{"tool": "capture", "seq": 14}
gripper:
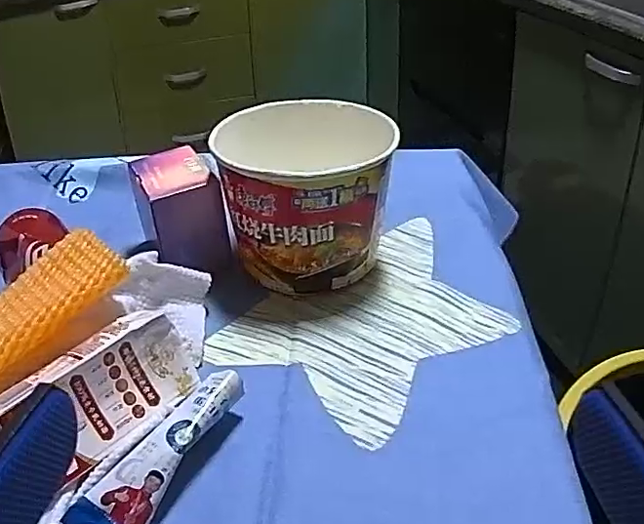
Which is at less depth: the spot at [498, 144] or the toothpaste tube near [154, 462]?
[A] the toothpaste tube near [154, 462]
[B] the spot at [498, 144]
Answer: A
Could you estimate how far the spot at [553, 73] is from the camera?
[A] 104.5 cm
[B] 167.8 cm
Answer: A
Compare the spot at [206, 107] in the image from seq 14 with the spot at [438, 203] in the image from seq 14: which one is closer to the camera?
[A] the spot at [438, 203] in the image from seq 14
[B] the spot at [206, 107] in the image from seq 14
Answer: A
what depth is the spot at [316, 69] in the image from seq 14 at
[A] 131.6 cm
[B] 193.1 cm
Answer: B
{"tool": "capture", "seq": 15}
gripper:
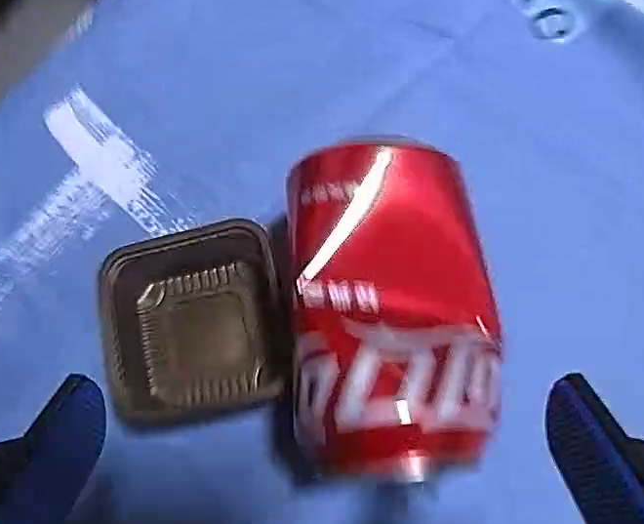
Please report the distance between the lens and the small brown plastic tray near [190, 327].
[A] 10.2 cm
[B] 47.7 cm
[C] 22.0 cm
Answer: C
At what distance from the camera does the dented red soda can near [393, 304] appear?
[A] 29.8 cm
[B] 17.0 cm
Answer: B
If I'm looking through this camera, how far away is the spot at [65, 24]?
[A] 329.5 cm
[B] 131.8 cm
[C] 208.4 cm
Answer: B
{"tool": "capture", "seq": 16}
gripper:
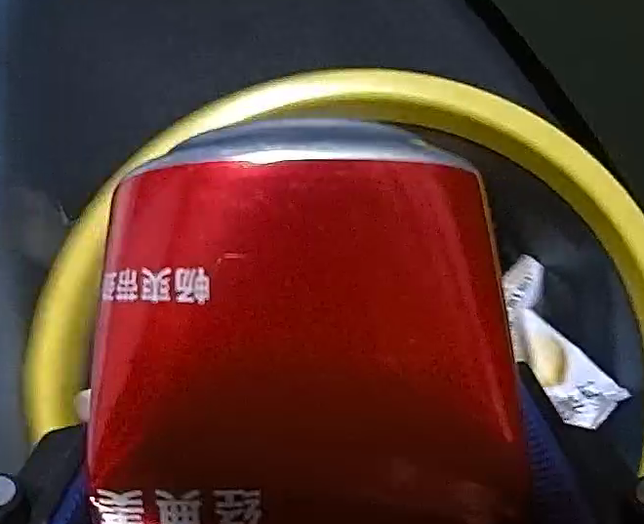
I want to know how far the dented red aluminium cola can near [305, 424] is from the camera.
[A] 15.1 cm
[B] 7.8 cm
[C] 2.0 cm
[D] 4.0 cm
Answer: B
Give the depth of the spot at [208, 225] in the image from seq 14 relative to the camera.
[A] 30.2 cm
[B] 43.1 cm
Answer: B
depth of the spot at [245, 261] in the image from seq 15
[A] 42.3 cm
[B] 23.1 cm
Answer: B
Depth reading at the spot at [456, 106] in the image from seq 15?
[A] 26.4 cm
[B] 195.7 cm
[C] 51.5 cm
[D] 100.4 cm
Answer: A
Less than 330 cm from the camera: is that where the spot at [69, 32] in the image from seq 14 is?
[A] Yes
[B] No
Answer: A
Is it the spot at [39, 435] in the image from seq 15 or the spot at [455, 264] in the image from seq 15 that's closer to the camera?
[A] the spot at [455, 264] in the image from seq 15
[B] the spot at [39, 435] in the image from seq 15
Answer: B
